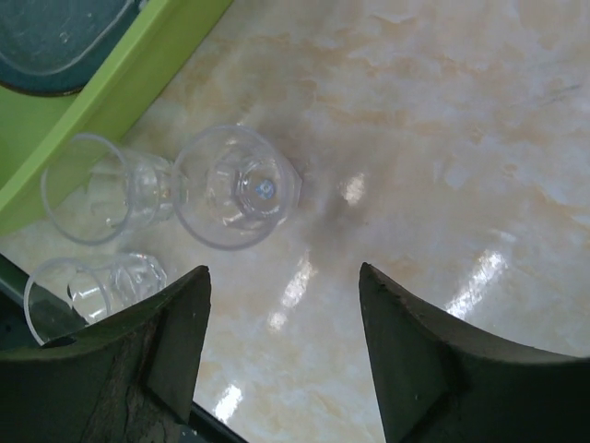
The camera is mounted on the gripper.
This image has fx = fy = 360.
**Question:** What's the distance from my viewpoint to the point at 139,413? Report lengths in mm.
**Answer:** 78 mm.

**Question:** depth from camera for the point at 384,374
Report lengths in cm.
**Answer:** 11.1 cm.

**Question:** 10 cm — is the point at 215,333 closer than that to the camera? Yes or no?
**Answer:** No.

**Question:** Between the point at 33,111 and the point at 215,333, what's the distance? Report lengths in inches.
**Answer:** 9.0 in.

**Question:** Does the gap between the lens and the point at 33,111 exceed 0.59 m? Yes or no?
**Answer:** No.

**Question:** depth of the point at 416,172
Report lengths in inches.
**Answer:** 9.0 in.

